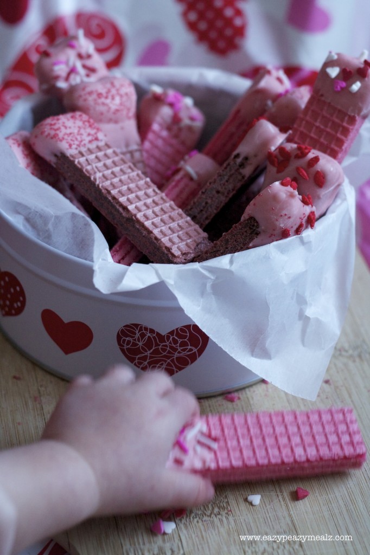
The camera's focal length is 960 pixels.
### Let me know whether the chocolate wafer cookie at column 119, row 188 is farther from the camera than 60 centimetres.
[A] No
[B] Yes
A

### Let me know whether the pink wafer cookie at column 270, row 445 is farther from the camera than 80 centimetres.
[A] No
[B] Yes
A

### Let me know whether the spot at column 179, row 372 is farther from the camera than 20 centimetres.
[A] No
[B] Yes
B

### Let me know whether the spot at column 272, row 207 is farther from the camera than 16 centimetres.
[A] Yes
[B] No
A

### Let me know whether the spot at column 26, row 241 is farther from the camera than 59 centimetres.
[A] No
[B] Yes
A

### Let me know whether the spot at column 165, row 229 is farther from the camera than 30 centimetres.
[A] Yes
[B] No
A

